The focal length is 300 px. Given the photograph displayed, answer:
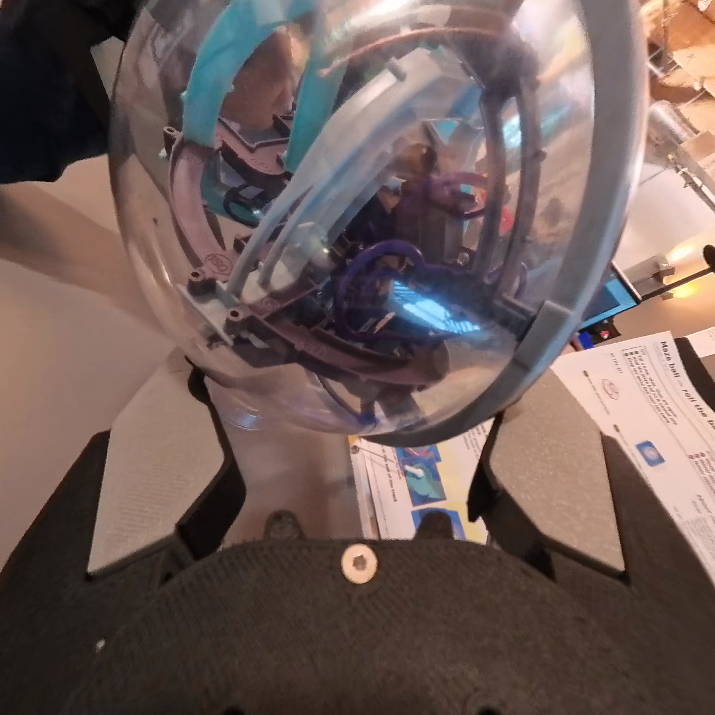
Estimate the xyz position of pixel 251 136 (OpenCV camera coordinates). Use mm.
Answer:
(-27, -55, 75)

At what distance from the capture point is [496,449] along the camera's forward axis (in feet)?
0.245

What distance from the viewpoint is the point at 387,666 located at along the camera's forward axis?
0.040 metres

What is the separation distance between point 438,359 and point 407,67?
0.215ft

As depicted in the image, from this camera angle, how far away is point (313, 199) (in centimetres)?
7.1

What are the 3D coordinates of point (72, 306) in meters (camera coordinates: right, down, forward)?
(-0.290, -0.052, 0.305)

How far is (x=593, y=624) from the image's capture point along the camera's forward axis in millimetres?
44

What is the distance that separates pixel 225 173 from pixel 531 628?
11.1cm

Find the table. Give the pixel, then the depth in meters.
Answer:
(58, 348), 0.284 meters

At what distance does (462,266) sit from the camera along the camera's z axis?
7.2 centimetres

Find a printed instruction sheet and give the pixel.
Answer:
(638,406)

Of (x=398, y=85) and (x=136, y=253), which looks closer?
(x=398, y=85)

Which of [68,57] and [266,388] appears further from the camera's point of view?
[68,57]

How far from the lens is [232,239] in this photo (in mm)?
80

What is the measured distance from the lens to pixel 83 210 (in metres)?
0.350

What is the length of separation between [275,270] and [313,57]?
48mm

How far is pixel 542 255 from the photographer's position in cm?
6.5

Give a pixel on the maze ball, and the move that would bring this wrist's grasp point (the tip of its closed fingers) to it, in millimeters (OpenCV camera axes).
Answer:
(348, 212), offset (-2, -21, -81)

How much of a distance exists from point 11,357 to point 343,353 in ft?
1.133

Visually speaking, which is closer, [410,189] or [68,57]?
[410,189]
